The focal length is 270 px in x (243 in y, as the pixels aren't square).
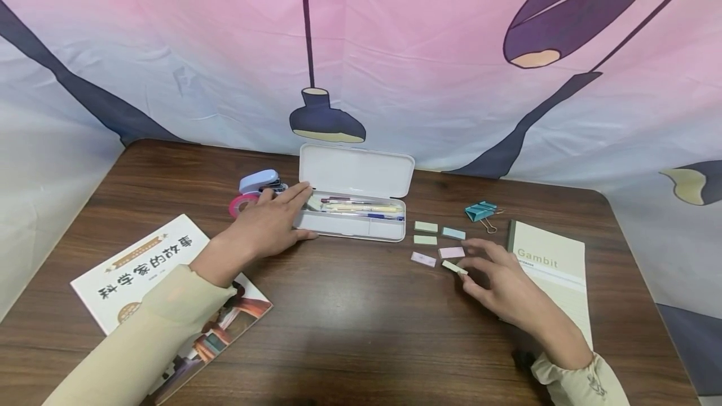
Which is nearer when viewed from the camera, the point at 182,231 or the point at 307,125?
the point at 307,125

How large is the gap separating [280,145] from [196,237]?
0.221 m

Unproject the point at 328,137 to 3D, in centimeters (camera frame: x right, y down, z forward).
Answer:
(-6.5, -11.3, 42.1)

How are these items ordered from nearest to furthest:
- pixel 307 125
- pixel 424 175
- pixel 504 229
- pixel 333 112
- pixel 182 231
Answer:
pixel 333 112, pixel 307 125, pixel 182 231, pixel 504 229, pixel 424 175

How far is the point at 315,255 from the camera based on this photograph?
449 mm

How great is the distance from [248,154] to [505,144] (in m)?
0.476

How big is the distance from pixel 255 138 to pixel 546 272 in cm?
58.4

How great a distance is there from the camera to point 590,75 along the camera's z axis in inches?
11.57

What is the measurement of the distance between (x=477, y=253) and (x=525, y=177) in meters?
0.227

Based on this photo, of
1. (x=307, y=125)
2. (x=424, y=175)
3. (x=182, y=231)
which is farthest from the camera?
(x=424, y=175)

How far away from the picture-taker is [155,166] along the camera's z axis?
19.51 inches

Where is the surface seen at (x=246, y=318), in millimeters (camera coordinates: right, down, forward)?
(-173, 182, 375)

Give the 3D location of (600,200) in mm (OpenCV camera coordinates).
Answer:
(495, -5, 568)

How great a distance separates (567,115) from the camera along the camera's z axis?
36.0 centimetres

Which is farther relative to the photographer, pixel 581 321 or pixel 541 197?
pixel 541 197

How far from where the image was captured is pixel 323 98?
0.321 metres

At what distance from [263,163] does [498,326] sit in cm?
52.6

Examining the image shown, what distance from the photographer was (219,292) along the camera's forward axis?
30.2 centimetres

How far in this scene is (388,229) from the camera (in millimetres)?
474

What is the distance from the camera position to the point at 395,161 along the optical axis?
473 mm

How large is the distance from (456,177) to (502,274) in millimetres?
274

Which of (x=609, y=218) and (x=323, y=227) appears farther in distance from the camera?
(x=609, y=218)

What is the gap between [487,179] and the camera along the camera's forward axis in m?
0.578
